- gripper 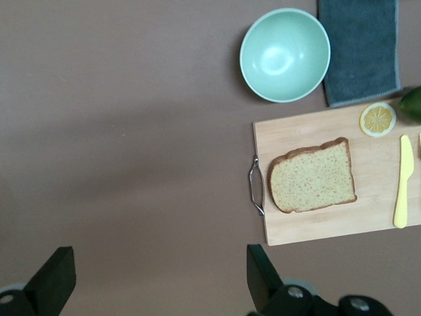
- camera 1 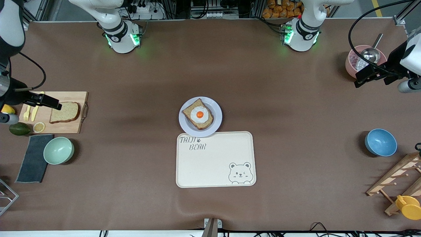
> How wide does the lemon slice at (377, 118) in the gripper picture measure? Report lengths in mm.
roughly 60 mm
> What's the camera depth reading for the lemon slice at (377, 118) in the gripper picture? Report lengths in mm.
roughly 489 mm
